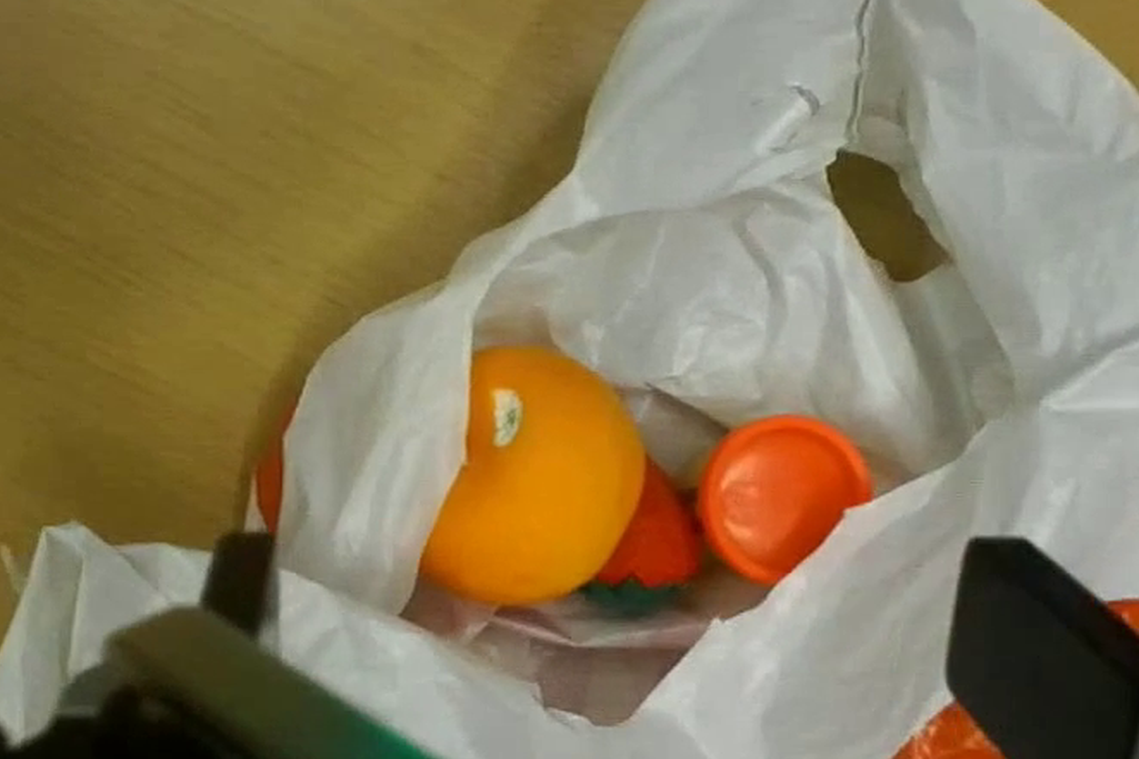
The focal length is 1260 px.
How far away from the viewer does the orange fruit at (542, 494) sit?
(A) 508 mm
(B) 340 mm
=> (B)
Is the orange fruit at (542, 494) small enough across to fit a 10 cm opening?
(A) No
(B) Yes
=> (B)
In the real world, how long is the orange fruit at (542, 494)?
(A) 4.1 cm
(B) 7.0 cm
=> (B)
